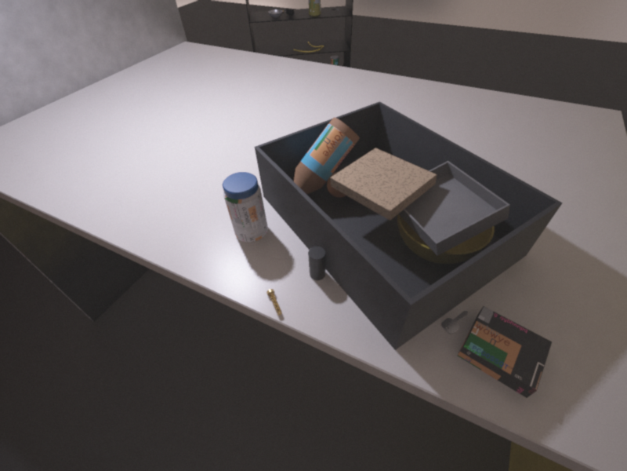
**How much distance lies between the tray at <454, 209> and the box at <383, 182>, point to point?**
11.7 cm

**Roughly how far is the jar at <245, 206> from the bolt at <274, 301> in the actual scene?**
15.9 cm

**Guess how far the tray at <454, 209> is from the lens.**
51.4 cm

